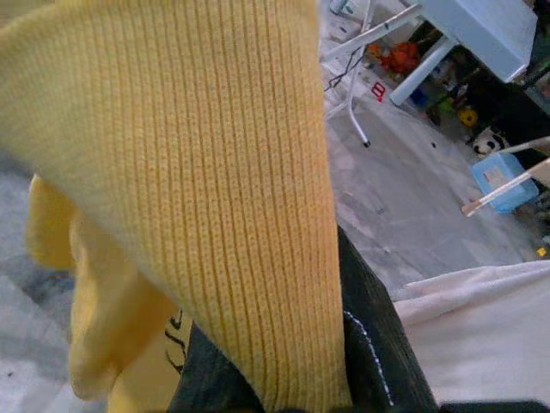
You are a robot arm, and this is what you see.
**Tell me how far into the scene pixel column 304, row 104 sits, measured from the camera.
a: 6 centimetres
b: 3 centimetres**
a

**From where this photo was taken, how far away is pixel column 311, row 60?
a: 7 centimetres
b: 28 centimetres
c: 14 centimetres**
a

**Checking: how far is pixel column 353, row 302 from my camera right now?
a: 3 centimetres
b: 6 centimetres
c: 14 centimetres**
b

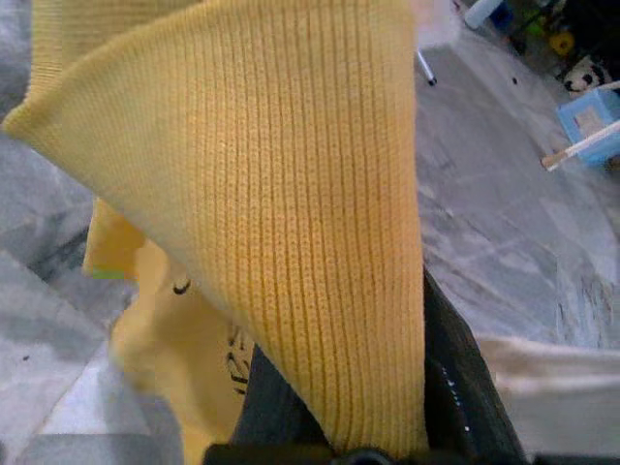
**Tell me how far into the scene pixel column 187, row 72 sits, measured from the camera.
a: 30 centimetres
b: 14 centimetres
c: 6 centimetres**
c

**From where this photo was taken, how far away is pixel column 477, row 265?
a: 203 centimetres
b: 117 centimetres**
b

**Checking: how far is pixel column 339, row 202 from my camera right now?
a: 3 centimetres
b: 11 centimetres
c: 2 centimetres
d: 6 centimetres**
d

